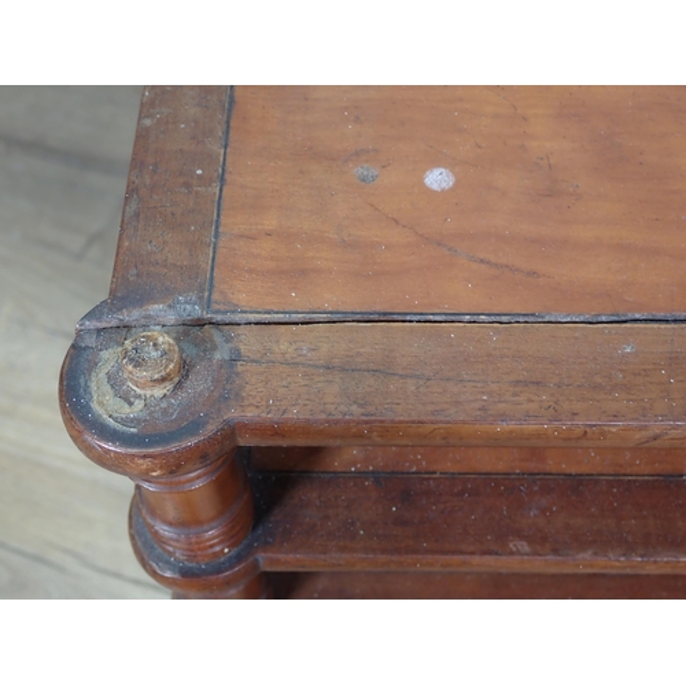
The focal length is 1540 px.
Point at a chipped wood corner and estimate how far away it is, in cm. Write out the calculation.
Pixel: (151, 409)
Edges: (59, 387), (231, 424)
Apparent size = √((231 − 59)² + (424 − 387)²) = 176 px
Actual size ≈ 6.0 cm
Distance from the camera = focal length × actual size / apparent size = 1540 × 6.0 / 176 = 52.5 cm
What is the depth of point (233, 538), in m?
0.600
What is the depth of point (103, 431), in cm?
51.9
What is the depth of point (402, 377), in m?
0.537
